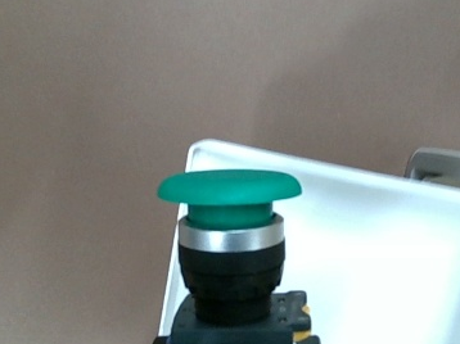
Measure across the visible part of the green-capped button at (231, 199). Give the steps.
Actual span: about 3.1 cm
Endpoints: (163, 199), (280, 199)
Span in pixels = 280 - 163 = 117 px
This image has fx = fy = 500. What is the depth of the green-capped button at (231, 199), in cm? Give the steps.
Depth = focal length * actual span / span in pixels = 500 * 3.1 / 117 = 13.2 cm
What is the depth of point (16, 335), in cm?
34.3
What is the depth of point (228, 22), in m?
0.317
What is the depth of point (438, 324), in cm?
26.6
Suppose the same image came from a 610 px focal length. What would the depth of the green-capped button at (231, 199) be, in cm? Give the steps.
Depth = focal length * actual span / span in pixels = 610 * 3.1 / 117 = 16.2 cm
